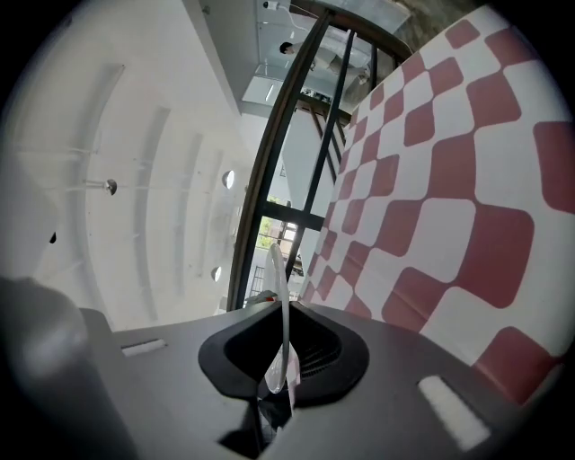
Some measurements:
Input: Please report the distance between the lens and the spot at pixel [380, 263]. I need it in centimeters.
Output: The camera is 18.6 cm from the spot at pixel [380, 263].
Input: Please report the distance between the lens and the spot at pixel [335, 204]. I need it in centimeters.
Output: The camera is 38.7 cm from the spot at pixel [335, 204].
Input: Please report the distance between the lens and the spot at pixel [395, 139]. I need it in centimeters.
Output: The camera is 18.3 cm from the spot at pixel [395, 139].
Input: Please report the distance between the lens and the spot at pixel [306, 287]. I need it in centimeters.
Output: The camera is 44.3 cm from the spot at pixel [306, 287].
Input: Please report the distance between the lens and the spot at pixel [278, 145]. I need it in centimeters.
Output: The camera is 44.5 cm from the spot at pixel [278, 145].
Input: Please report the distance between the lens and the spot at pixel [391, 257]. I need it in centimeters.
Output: The camera is 16.8 cm from the spot at pixel [391, 257].
